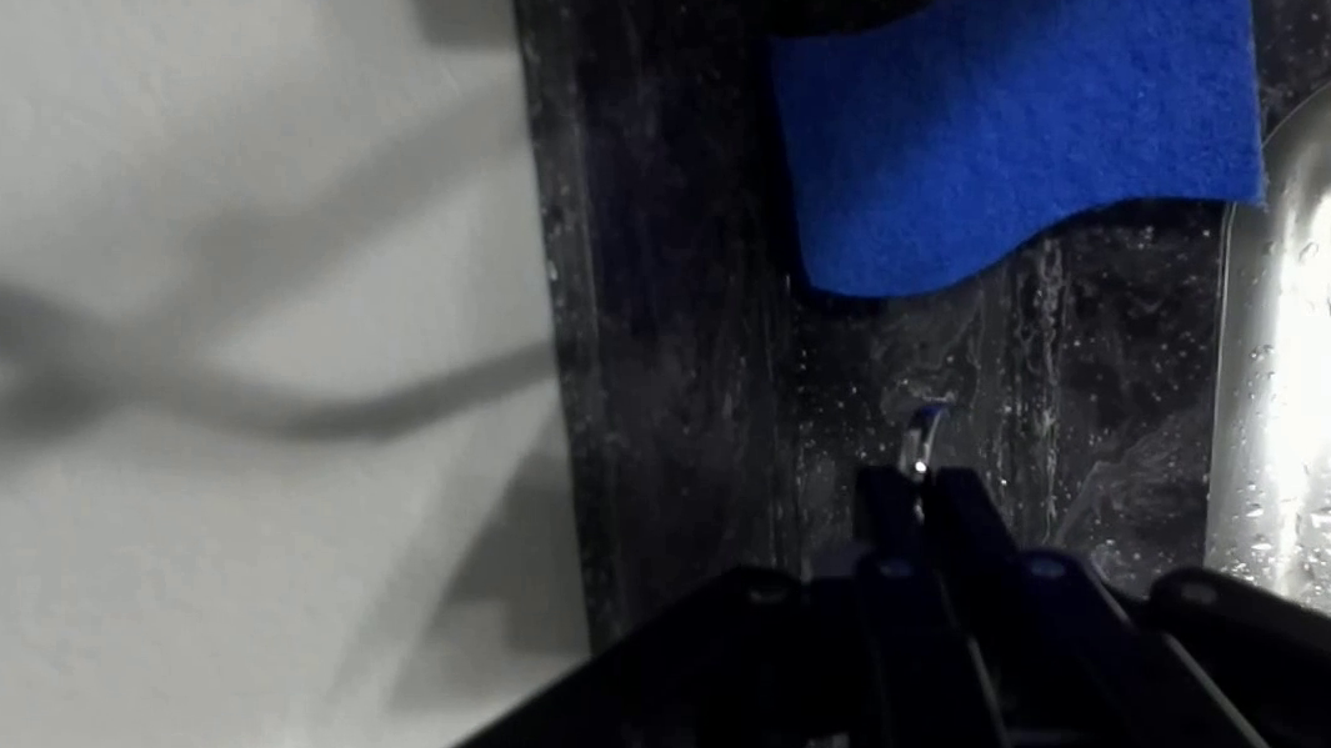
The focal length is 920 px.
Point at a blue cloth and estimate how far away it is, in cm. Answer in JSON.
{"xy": [1049, 99], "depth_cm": 21.8}
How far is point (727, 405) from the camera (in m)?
0.252
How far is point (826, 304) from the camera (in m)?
0.280
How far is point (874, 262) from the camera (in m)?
0.245
